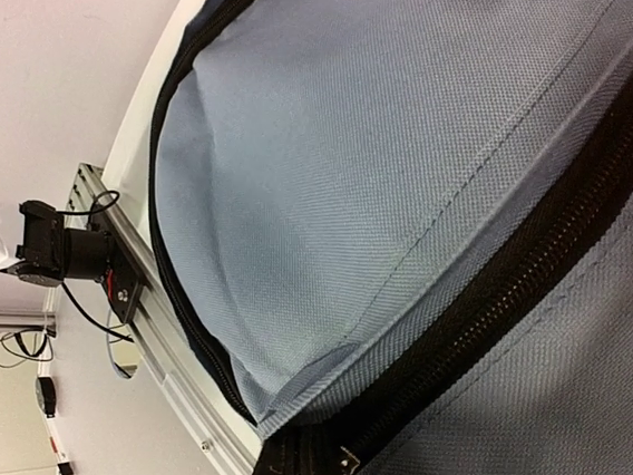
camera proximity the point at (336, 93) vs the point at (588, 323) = point at (588, 323)
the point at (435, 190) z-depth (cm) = 10.8
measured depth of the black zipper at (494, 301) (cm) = 9.6
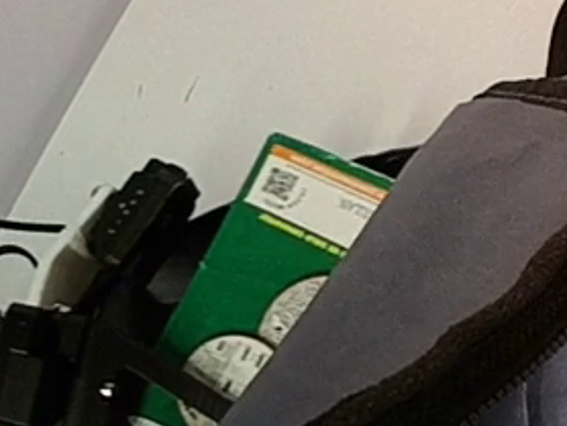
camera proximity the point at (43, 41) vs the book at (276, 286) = book at (276, 286)
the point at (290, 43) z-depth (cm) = 55.2
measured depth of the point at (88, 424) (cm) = 25.4
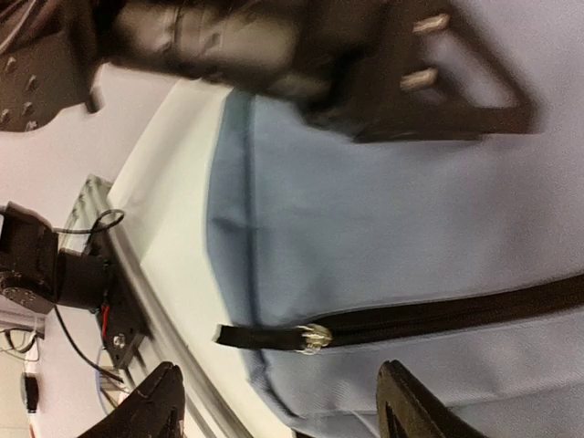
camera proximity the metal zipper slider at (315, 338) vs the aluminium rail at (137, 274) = metal zipper slider
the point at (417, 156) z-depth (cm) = 18.2
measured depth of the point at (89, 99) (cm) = 11.9
